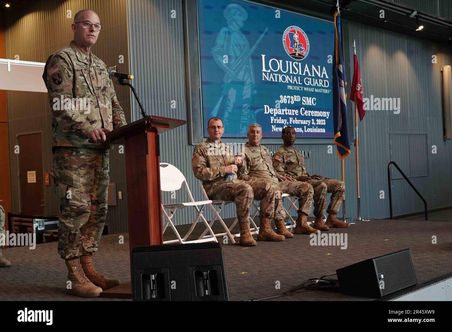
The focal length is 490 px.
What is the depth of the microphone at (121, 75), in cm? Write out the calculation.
Opposite edges: (108, 71), (133, 78)
Physical span across the view ≈ 14.5 cm
Span in pixels = √((133 − 108)² + (78 − 71)²) = 26 px
Depth = focal length × physical span / span in pixels = 490 × 14.5 / 26 = 273.3 cm
